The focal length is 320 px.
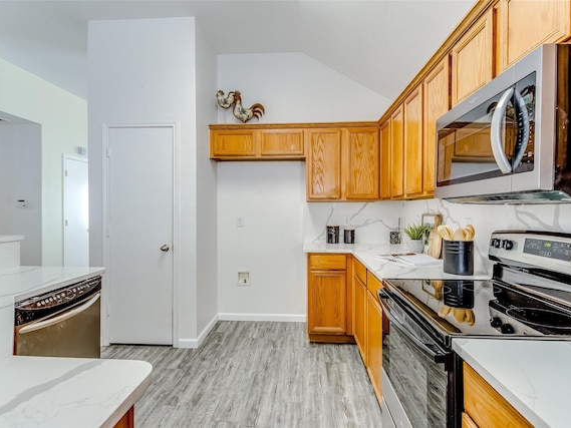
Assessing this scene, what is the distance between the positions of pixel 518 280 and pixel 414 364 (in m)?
0.69

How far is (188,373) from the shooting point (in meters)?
2.50

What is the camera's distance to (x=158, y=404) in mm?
2096

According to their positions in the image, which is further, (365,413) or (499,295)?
(365,413)

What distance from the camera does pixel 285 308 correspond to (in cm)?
364

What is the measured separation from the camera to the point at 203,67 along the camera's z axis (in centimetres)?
318

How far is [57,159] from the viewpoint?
469cm

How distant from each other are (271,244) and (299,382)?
1593 millimetres

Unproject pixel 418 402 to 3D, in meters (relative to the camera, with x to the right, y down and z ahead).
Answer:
(0.47, 0.67, 1.14)

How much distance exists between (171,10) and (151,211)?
181 cm

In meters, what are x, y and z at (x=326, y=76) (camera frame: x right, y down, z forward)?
(0.46, -1.53, 3.59)

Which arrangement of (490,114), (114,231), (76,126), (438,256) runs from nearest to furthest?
(490,114) < (438,256) < (114,231) < (76,126)

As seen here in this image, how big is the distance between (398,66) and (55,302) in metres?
2.94

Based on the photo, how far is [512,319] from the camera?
1.08 meters

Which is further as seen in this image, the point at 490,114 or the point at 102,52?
the point at 102,52

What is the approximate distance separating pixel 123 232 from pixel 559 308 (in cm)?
312

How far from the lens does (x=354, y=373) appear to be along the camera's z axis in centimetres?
246

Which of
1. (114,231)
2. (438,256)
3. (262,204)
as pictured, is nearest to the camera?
(438,256)

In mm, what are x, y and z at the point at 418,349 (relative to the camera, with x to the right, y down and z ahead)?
(460, 466, 1108)

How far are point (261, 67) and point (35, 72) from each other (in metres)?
3.06

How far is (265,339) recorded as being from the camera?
3.12m

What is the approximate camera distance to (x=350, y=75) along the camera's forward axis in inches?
137

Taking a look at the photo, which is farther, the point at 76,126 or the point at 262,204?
the point at 76,126
